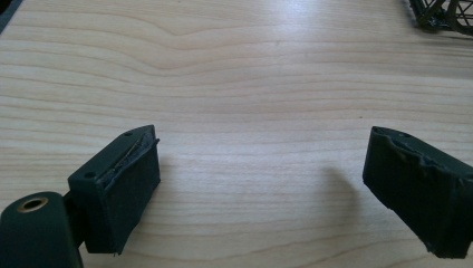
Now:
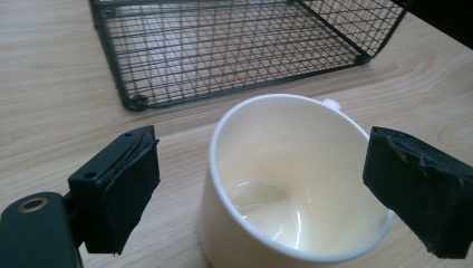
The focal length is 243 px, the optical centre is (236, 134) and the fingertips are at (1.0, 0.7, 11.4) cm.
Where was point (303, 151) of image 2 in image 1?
out of view
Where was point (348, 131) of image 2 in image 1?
out of view
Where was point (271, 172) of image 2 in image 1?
out of view
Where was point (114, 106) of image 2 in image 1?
[393, 16]
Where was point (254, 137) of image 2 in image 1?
out of view
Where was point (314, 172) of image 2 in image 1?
out of view
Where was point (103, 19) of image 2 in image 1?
out of view
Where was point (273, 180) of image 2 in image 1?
out of view
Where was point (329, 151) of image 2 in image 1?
out of view
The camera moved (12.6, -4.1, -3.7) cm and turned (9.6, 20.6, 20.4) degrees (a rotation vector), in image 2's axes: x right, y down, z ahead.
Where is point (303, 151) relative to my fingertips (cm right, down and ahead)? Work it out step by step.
Same point in image 1: out of view, so can't triangulate
Depth by eye ≈ 15.4 cm
Right of the camera = (x - centre x) · depth / focal length = (303 - 236) · 15.4 / 243 = 4.2 cm
Down from the camera = (y - centre y) · depth / focal length = (151 - 134) · 15.4 / 243 = 1.1 cm
From the fingertips = (right, down, depth) - fingertips = (4.2, 1.1, 15.4) - (1.0, 0.7, 11.4) = (3.2, 0.4, 4.0) cm
Would the fingertips close on that exact spot? no
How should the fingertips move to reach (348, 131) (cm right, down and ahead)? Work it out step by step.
Same point in image 1: out of view, so can't triangulate
Depth by eye ≈ 12.4 cm
Right of the camera = (x - centre x) · depth / focal length = (348 - 236) · 12.4 / 243 = 5.7 cm
Down from the camera = (y - centre y) · depth / focal length = (131 - 134) · 12.4 / 243 = -0.2 cm
From the fingertips = (right, down, depth) - fingertips = (5.7, -0.2, 12.4) - (1.0, 0.7, 11.4) = (4.7, -0.9, 1.0) cm
Would the fingertips close on that exact spot? maybe
